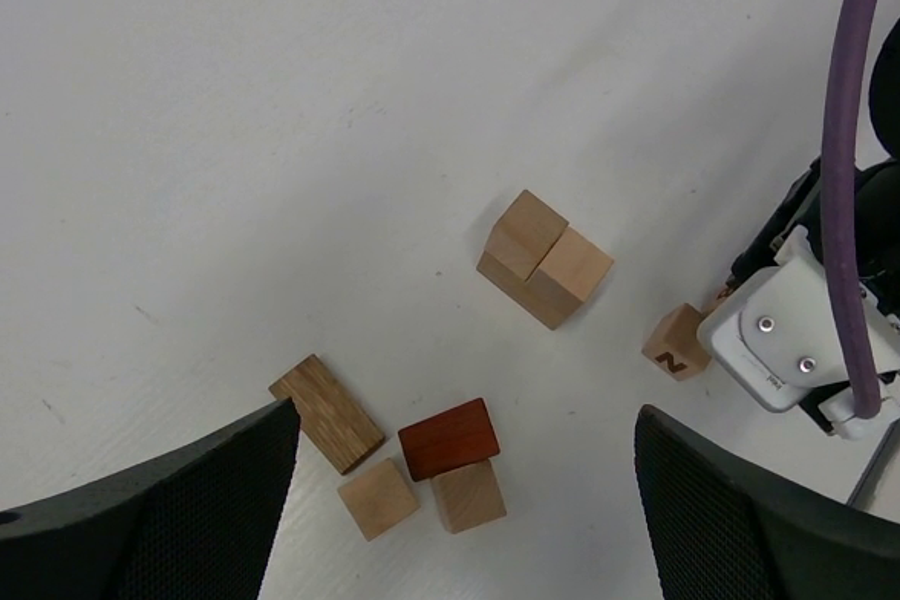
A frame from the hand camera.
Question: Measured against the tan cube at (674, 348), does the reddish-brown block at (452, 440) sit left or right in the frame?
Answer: left

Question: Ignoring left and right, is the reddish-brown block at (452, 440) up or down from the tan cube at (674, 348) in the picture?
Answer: down

